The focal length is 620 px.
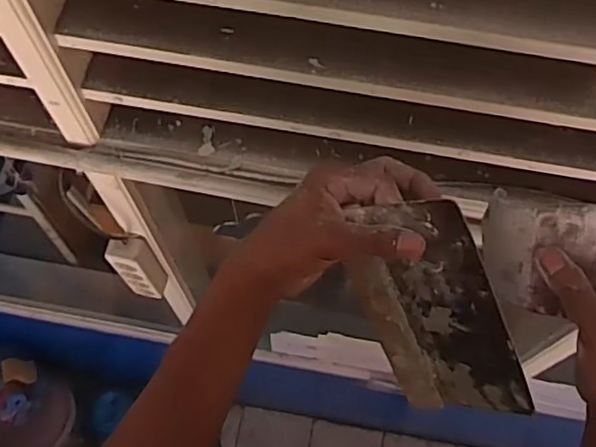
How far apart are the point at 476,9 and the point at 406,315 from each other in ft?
0.83

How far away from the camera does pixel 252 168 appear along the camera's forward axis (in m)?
0.74

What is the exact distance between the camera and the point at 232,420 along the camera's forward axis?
2.65 metres

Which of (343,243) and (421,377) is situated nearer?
(343,243)

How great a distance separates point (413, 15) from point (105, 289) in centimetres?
197.0

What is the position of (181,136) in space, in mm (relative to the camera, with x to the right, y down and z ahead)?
(-140, -105, 750)

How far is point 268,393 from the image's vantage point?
2.62 meters

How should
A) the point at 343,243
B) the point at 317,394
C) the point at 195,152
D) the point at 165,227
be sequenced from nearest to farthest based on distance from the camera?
the point at 343,243 < the point at 195,152 < the point at 165,227 < the point at 317,394

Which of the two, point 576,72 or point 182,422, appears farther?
point 576,72

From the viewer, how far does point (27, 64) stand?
2.021ft

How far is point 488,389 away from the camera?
48.4cm

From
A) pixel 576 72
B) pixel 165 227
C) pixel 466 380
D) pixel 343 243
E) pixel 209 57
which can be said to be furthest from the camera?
pixel 165 227

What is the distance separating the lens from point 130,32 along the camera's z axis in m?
0.60

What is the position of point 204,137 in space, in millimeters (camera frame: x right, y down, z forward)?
(-112, -103, 747)

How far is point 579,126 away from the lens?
22.34 inches

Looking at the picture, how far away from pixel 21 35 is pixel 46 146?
0.19m

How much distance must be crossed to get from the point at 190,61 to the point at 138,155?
17.7 centimetres

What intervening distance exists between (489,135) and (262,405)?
85.79 inches

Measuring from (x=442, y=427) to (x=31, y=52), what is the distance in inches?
92.14

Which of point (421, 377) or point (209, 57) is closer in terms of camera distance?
point (421, 377)

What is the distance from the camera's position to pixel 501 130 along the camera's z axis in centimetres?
66.5

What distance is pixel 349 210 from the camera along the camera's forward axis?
450mm

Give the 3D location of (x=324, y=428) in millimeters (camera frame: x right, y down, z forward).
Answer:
(114, 878, 2651)
